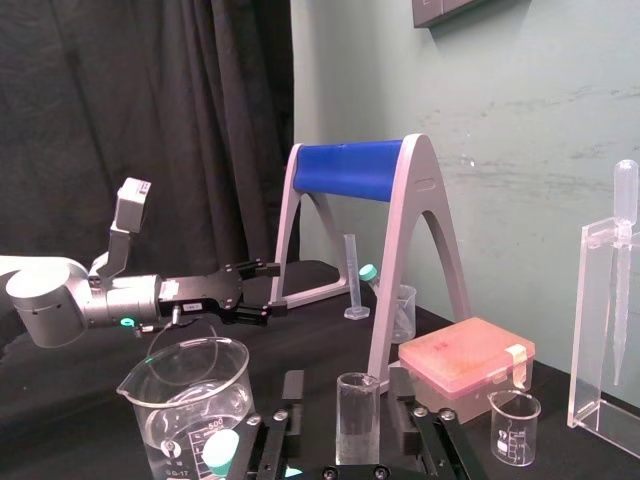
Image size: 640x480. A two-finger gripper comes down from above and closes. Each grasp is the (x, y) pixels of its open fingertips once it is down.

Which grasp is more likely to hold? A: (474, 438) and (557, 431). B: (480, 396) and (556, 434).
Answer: A

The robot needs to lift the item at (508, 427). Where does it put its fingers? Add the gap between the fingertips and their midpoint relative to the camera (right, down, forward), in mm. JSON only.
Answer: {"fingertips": [[474, 424], [554, 440]], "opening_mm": 62, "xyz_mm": [164, 161, 338]}

